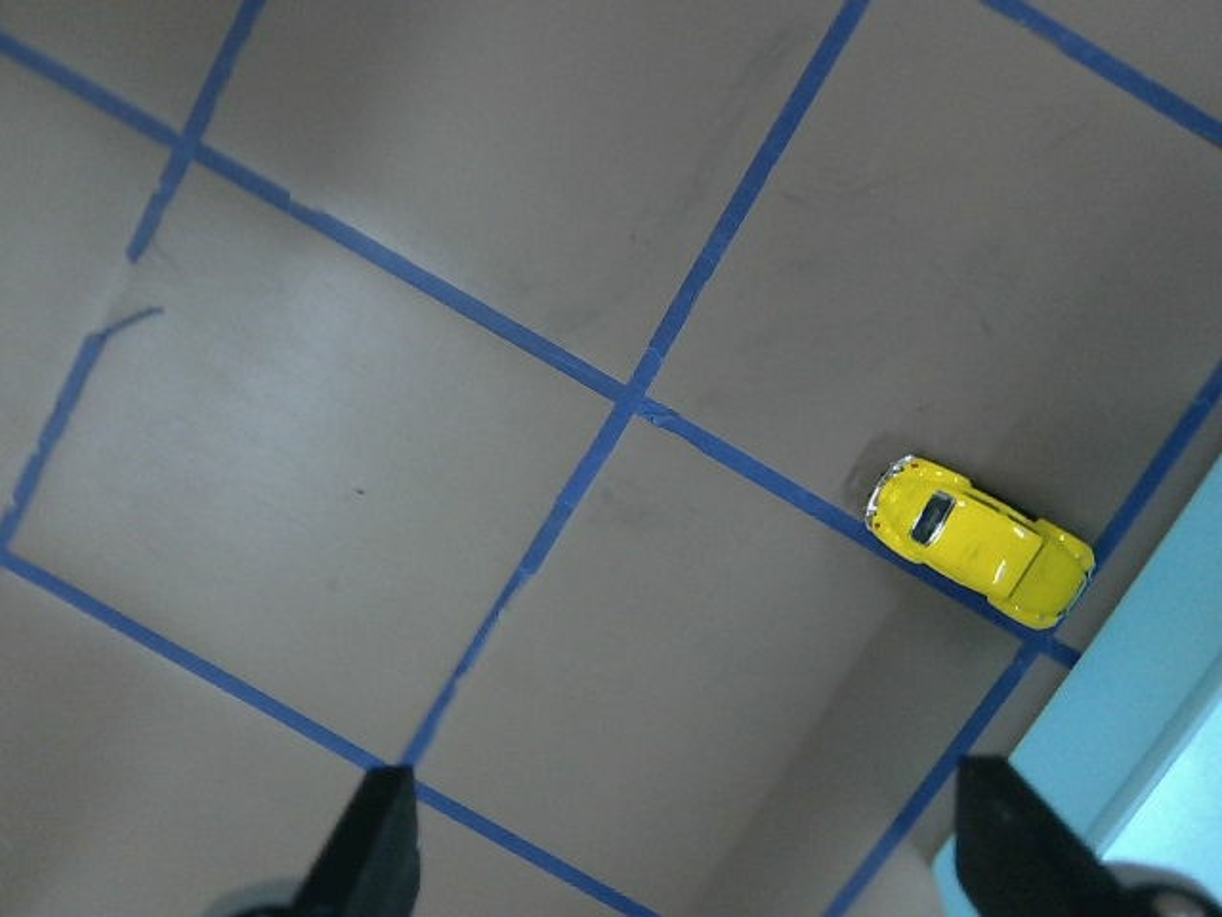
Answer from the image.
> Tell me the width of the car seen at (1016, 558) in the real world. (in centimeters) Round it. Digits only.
4
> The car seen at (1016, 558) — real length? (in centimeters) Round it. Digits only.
11
